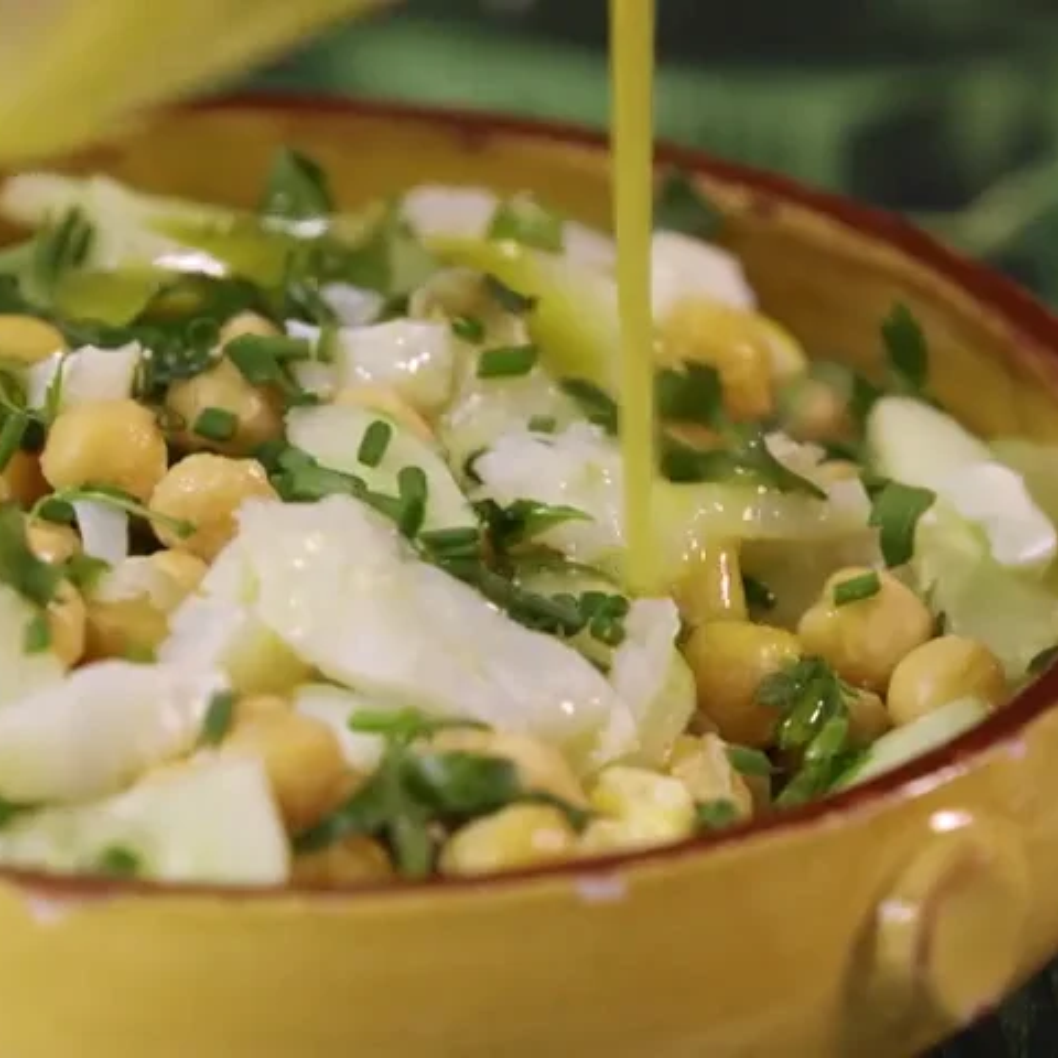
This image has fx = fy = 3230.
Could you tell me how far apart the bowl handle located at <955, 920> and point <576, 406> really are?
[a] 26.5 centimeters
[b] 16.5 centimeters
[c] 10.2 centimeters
c
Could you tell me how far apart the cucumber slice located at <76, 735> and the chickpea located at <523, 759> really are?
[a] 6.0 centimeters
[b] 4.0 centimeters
b
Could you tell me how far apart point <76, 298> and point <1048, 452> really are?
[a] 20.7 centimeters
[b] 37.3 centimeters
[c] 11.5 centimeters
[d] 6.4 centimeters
c
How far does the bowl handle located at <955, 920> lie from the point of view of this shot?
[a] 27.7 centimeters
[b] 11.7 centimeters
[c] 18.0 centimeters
a
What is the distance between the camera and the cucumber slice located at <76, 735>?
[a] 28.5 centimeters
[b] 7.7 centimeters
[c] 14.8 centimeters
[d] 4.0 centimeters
a
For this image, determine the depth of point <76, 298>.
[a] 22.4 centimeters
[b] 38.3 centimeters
b
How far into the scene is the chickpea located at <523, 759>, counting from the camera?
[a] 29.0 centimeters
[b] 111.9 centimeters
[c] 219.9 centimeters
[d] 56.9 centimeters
a
